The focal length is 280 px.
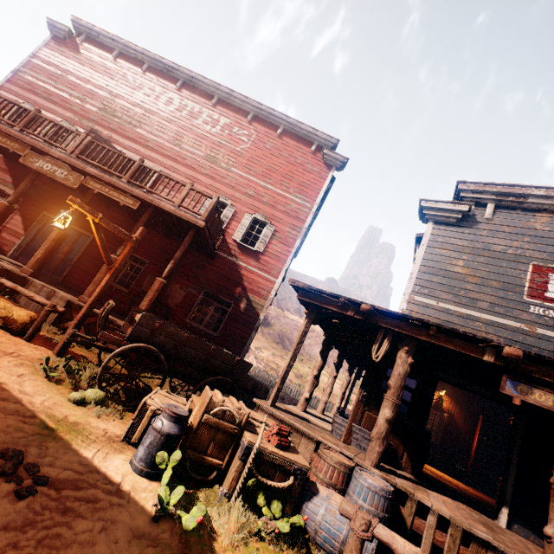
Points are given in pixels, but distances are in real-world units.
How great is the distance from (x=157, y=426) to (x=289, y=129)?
1424 cm

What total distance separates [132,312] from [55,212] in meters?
8.71

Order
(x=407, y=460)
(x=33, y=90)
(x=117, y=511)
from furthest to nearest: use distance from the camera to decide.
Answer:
(x=33, y=90) > (x=407, y=460) > (x=117, y=511)

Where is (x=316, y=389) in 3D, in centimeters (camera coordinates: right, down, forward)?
(404, 1158, 2841)

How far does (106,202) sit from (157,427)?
36.8 feet

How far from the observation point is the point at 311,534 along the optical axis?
11.7 ft

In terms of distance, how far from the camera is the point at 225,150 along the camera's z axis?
530 inches

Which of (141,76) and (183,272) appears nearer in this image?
(183,272)

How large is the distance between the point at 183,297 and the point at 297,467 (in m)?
8.86

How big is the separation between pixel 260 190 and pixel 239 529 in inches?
478

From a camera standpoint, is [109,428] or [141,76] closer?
[109,428]

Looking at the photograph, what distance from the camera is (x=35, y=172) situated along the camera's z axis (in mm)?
9320

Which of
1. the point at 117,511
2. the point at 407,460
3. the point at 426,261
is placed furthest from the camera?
the point at 426,261

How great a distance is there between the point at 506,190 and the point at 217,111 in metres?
12.8

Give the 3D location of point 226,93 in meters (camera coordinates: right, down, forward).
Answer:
(-2.57, -9.32, 14.03)

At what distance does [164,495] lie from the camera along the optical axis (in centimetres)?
288

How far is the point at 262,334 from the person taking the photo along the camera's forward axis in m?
40.6

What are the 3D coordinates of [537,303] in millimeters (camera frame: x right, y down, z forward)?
(6141, 623, 6539)

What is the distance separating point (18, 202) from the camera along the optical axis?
470 inches

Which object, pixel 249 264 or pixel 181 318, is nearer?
pixel 181 318

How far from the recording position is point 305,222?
12.9 meters

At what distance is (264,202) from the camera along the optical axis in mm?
12930

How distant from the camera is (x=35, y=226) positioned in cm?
1148
